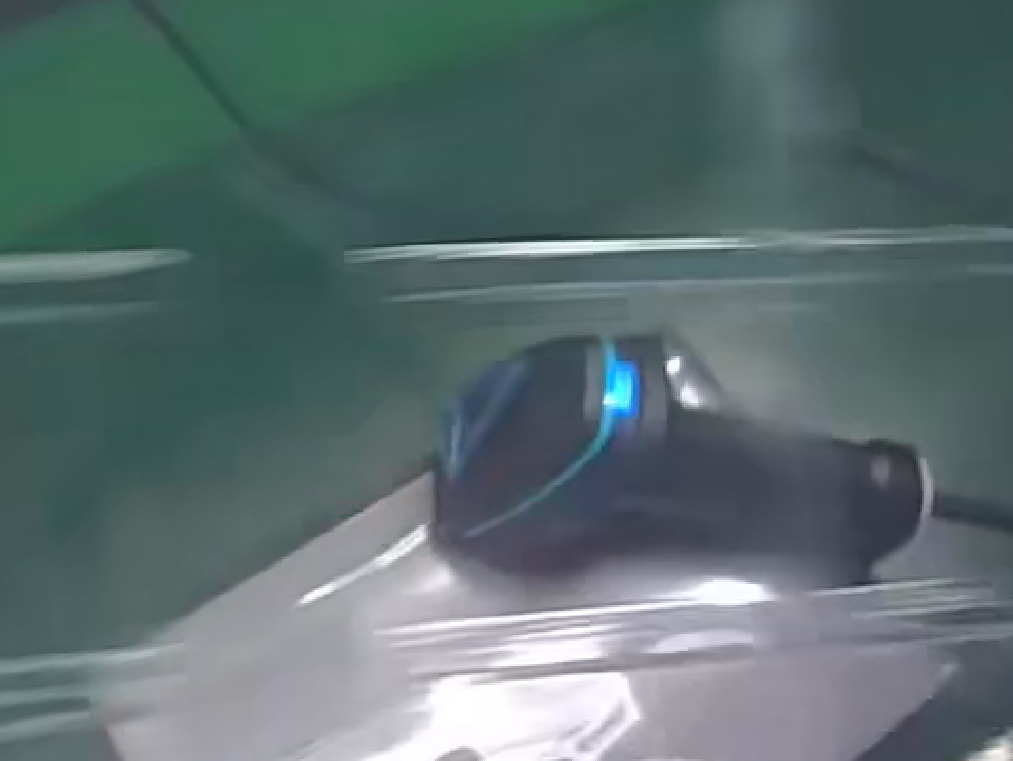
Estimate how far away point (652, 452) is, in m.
0.389
